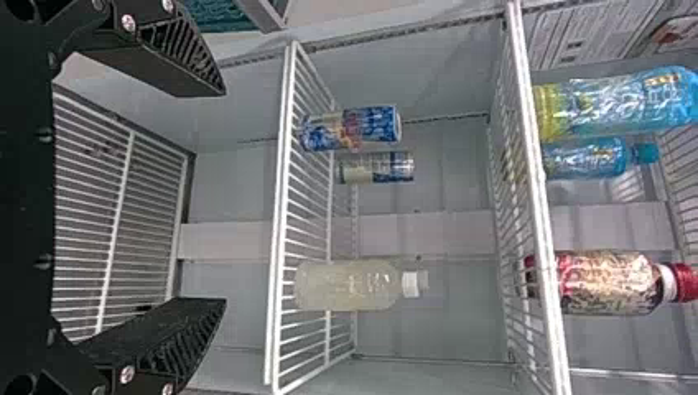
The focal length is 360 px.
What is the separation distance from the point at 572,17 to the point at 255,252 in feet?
2.32

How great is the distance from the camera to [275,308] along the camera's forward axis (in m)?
0.41

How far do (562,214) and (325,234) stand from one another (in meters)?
0.43

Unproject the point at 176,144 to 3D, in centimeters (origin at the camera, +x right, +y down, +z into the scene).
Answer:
(-43.6, -12.8, 87.5)

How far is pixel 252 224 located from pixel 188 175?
24.3cm

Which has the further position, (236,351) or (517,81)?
(236,351)

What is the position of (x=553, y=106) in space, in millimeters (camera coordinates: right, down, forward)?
(215, -97, 383)

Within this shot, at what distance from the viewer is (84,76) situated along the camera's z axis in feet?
1.91

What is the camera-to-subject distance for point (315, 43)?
507 millimetres

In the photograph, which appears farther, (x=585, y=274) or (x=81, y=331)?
(x=81, y=331)

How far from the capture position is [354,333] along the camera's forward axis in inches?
27.71

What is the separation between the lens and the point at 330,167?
0.61 meters

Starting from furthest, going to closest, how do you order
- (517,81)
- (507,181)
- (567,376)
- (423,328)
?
(423,328) → (507,181) → (517,81) → (567,376)

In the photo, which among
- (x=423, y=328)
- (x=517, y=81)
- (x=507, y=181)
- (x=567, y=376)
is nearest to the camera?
(x=567, y=376)

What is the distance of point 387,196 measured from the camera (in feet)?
2.50

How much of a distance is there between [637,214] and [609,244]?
7.0cm

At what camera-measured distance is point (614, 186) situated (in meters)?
0.65

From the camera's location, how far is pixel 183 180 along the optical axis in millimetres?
899

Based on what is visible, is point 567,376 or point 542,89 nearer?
point 567,376

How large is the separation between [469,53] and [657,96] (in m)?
0.24

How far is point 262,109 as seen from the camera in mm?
699

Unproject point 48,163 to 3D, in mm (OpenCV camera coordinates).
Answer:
(-68, -7, 78)

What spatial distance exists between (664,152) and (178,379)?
78.2cm
